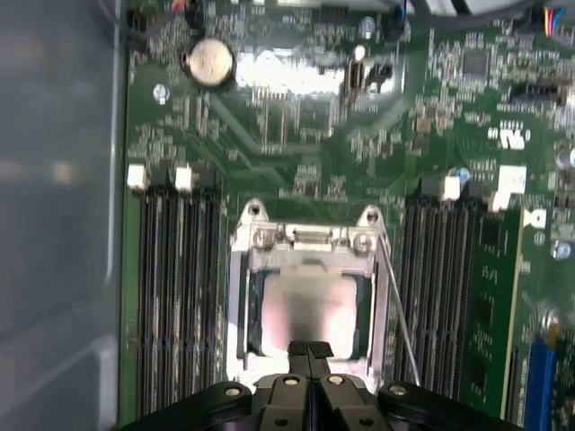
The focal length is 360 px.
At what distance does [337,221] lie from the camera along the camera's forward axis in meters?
0.171

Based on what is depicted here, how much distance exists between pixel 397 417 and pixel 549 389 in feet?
0.369

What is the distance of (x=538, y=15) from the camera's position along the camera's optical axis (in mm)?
155

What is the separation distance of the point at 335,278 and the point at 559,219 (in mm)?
114

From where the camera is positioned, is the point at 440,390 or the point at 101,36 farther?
the point at 440,390

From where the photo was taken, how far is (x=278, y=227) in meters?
0.167

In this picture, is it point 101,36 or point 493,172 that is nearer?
point 101,36

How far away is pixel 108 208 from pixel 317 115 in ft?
0.349

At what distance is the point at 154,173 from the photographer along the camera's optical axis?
0.153m

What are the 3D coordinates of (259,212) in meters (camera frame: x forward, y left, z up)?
(0.172, 0.013, 0.004)

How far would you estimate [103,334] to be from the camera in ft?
0.536

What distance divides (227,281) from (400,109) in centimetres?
11.6

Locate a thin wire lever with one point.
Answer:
(395, 295)

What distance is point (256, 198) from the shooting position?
0.559 ft

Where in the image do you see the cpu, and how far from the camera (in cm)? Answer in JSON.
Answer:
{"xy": [309, 311], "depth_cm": 16.6}

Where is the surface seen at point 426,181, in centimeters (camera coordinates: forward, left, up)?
(15.2, -6.0, 1.7)

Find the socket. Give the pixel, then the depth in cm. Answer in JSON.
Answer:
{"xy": [241, 295], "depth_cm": 16.9}

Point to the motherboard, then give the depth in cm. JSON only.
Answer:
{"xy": [296, 135], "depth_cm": 16.9}

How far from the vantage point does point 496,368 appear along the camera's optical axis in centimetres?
14.7

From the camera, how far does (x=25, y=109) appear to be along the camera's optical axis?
0.356 ft
